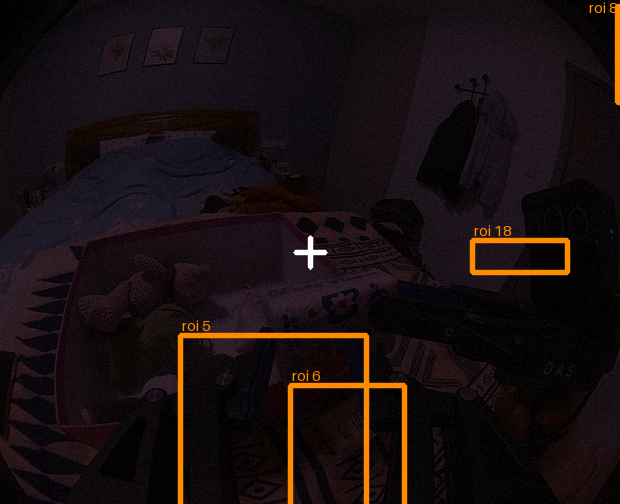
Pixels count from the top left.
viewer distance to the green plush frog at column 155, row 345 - 19.2 centimetres.
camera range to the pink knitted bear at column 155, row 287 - 23.5 centimetres.
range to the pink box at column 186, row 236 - 28.6 centimetres.
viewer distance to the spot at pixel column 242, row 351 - 25.3 centimetres.
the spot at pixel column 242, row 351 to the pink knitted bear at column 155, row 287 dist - 12.8 centimetres.
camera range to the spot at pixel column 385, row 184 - 175.9 centimetres.
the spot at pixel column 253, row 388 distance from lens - 7.4 centimetres.
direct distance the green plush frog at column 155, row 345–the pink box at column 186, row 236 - 15.4 centimetres.
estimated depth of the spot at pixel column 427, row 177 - 135.9 centimetres.
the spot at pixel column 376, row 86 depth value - 154.6 centimetres.
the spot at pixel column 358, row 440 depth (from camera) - 18.8 centimetres.
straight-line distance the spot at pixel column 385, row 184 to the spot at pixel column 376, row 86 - 93.9 centimetres.
